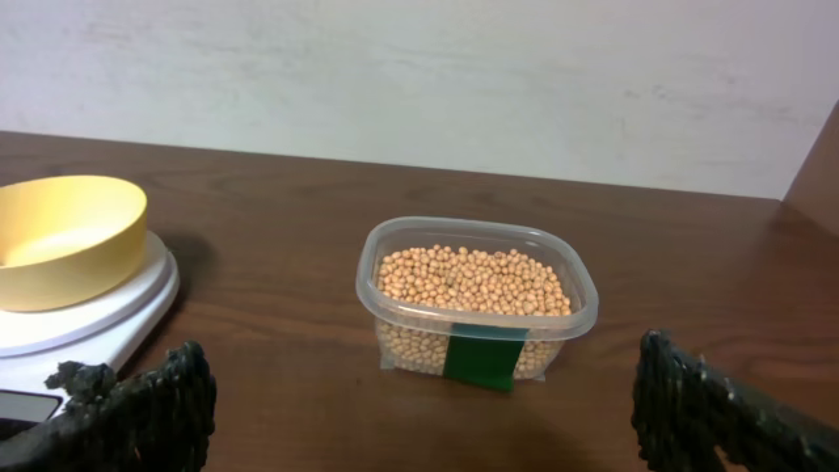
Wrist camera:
Question: Along the direction of approach, how far does the white scale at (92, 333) lie ahead of the tips? No need to be exact.
Answer: 148 millimeters

Question: Identify whether the white scale is left or right of the gripper in the image.
Answer: Left

Question: what sideways move puts the gripper in line with the pale-yellow bowl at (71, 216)? No need to be exact.
Answer: Left by 266 millimeters

Question: Please report the distance between the lens and the pale-yellow bowl. No need to be exact.
Answer: 324 millimeters

